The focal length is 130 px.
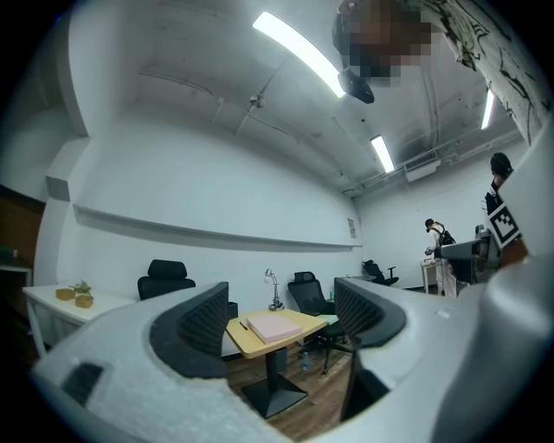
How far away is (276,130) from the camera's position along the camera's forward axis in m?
1.834

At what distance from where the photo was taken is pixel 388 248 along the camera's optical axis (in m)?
3.016

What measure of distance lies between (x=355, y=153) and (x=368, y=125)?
0.709 meters

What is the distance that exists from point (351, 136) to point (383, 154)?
2.306ft

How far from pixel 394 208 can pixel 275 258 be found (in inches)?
144.70

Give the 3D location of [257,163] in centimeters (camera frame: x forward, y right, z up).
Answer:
(186.9, -34.2, 83.8)

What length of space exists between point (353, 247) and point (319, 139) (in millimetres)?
2934

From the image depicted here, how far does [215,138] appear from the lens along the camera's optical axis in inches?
59.97

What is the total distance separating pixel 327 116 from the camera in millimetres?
1768

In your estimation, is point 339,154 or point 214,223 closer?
point 214,223

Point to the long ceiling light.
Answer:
[299, 53]

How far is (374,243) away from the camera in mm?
3354

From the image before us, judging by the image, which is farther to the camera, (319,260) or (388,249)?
(388,249)

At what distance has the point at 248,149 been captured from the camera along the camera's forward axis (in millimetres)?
1827

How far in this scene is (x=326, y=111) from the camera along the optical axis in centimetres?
168.5

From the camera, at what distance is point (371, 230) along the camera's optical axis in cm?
349.6

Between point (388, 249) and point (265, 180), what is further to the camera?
point (388, 249)

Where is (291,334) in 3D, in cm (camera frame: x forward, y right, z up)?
(58.8, 6.1, -64.2)
